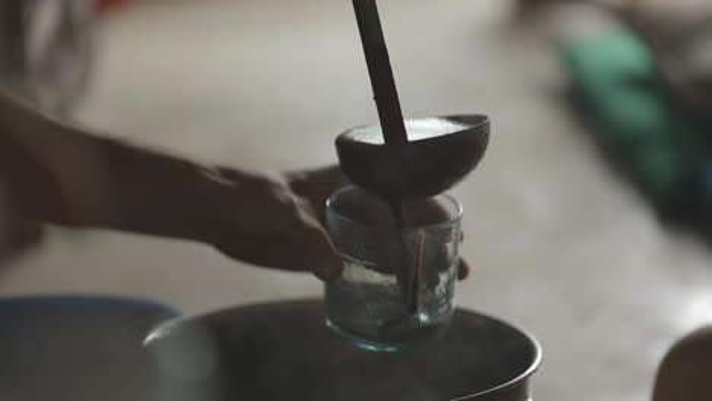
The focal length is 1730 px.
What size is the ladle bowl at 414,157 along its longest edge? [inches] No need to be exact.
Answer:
3 inches
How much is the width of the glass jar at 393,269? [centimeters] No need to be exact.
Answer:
9 centimeters
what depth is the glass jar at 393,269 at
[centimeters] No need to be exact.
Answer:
102 centimeters
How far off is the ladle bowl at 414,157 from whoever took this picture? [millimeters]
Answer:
984 millimeters
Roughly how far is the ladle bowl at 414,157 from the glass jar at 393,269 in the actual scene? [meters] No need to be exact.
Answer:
0.07 meters
